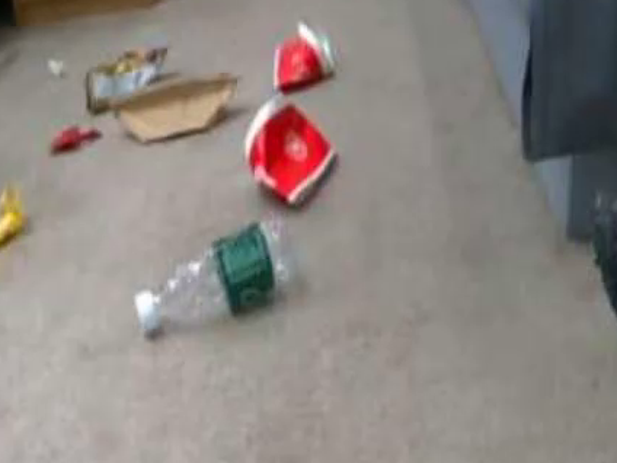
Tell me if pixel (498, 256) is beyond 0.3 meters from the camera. yep
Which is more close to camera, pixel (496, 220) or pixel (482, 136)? pixel (496, 220)
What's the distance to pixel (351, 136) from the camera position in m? 1.076
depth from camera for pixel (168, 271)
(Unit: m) 0.841
